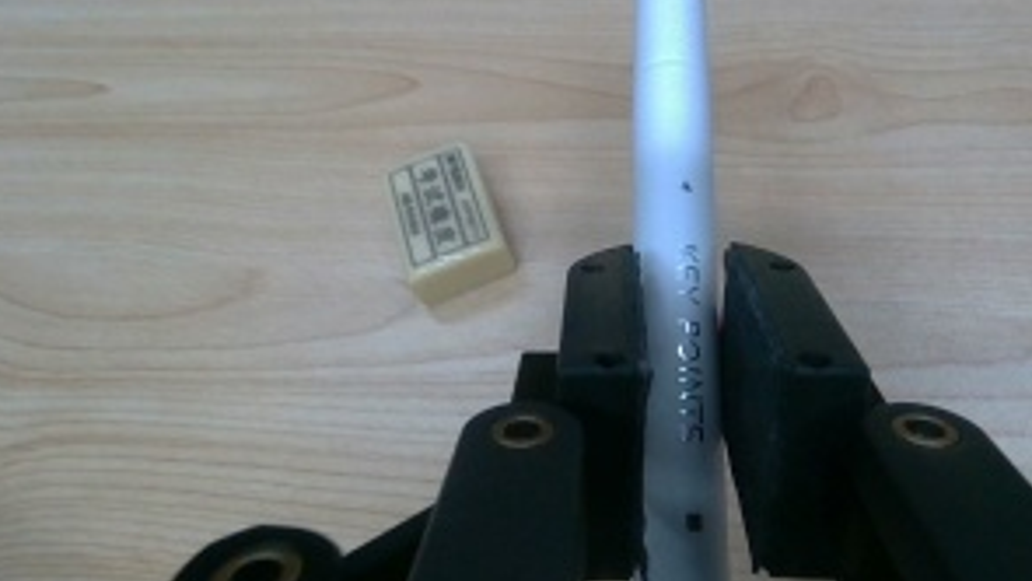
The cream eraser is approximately 2.1 cm in width.
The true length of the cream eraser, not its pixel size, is 3.3 cm.
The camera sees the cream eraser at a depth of 16.4 cm.
